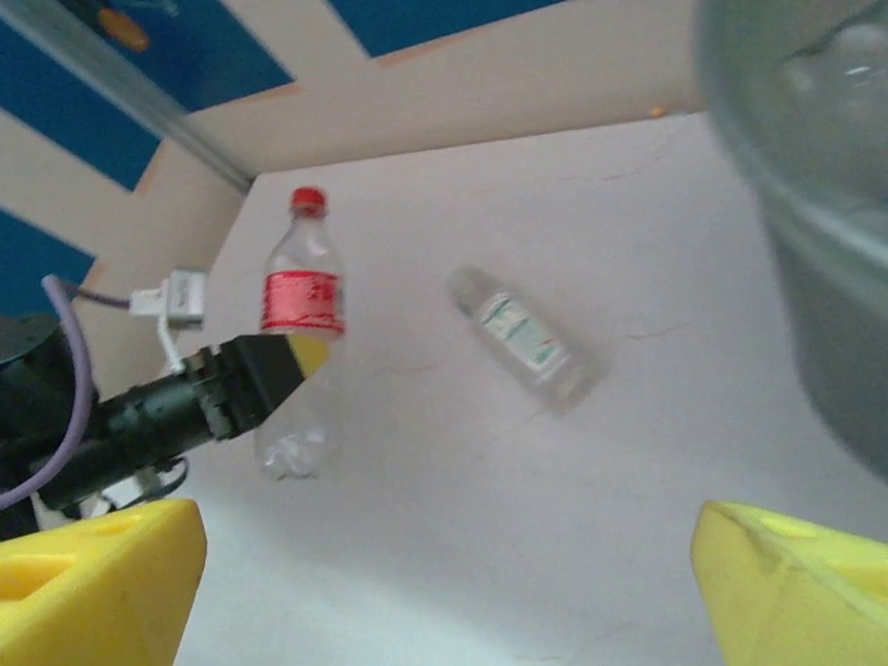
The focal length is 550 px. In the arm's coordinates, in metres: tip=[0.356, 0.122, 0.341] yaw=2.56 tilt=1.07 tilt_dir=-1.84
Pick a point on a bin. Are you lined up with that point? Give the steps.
Bin: at (819, 210)
Going straight down, the gripper lands at: (701, 612)
Gap right in the picture ≈ 0.078 m
Gap up in the picture ≈ 0.076 m
Picture right, in the arm's axes = (cos(yaw), sin(yaw)) = (cos(2.56), sin(2.56)) = (-0.836, 0.549)
Picture up, in the arm's axes = (-sin(yaw), cos(yaw)) = (-0.549, -0.836)
Move = gap right * picture right + gap up * picture up = 0.078 * (-0.836, 0.549) + 0.076 * (-0.549, -0.836) = (-0.107, -0.021) m
Goal = tip + move = (0.356, 0.122) + (-0.107, -0.021) = (0.249, 0.101) m
Distance to move = sqrt((-0.107)^2 + (-0.021)^2) = 0.109 m
Lined up (within 0.02 m)? 0.109 >= 0.02, so no
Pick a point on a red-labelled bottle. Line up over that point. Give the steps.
Red-labelled bottle: at (300, 299)
Going straight down, the gripper lands at: (701, 612)
Gap right in the picture ≈ -0.216 m
Gap up in the picture ≈ 0.206 m
Picture right, in the arm's axes = (cos(yaw), sin(yaw)) = (cos(2.56), sin(2.56)) = (-0.836, 0.549)
Picture up, in the arm's axes = (-sin(yaw), cos(yaw)) = (-0.549, -0.836)
Move = gap right * picture right + gap up * picture up = -0.216 * (-0.836, 0.549) + 0.206 * (-0.549, -0.836) = (0.067, -0.291) m
Goal = tip + move = (0.356, 0.122) + (0.067, -0.291) = (0.423, -0.169) m
Distance to move = sqrt(0.067^2 + (-0.291)^2) = 0.299 m
Lined up to begin with (within 0.02 m)? 0.299 >= 0.02, so no
